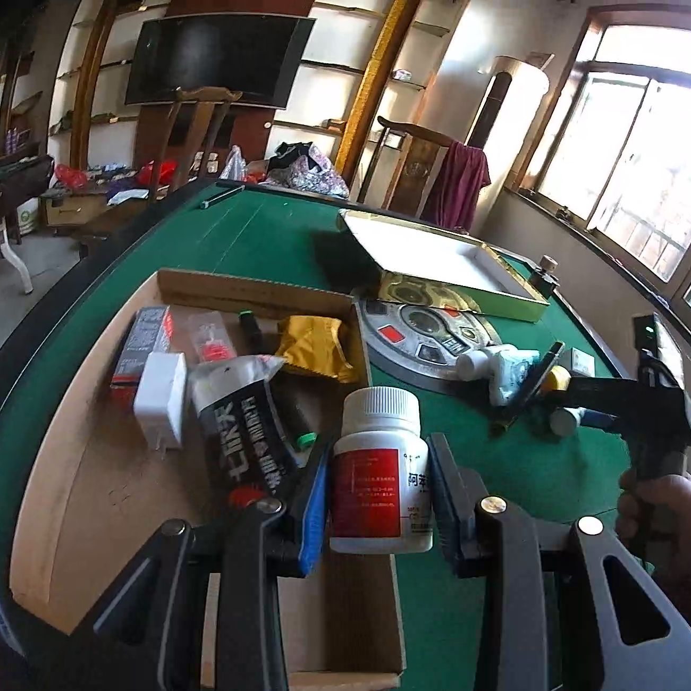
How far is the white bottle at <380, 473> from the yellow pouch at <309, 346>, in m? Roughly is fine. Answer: 0.17 metres
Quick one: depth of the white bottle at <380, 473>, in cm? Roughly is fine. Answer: 10 centimetres
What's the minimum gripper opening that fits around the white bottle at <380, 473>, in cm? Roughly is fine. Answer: 3 centimetres
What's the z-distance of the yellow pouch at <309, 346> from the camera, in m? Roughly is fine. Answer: 0.25 metres
